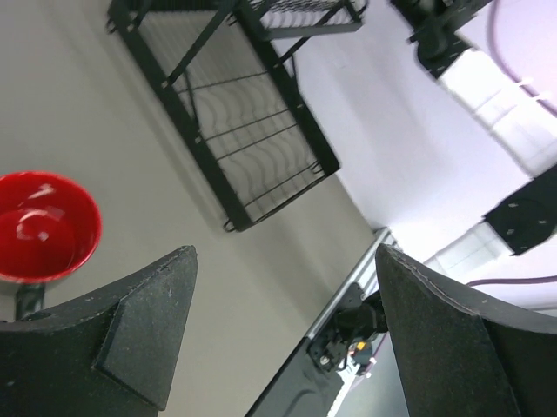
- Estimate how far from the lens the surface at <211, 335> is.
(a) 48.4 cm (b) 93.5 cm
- (a)
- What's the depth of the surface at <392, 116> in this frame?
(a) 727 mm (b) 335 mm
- (a)
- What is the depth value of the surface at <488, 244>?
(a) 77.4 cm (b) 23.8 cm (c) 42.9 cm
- (c)
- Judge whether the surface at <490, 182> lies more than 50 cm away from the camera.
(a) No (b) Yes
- (b)
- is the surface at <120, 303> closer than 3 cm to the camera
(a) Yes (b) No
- (b)
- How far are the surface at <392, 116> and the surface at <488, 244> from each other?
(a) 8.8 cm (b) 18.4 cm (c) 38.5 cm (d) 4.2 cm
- (c)
